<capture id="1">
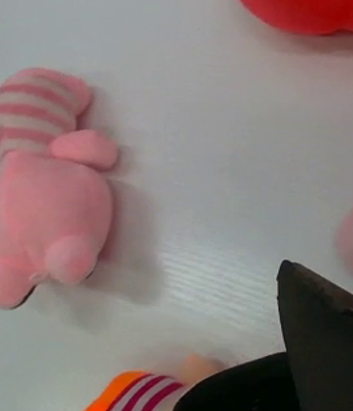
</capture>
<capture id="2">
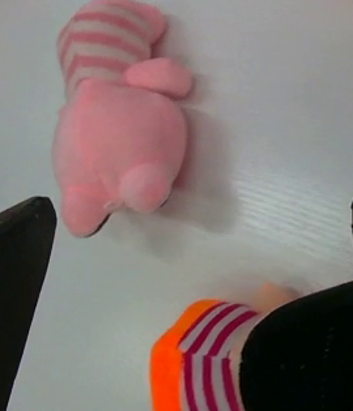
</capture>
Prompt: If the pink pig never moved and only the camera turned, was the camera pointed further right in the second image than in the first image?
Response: no

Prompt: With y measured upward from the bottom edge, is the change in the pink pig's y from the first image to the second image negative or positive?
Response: positive

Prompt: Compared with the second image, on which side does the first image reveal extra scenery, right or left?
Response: right

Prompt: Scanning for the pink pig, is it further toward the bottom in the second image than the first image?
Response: no

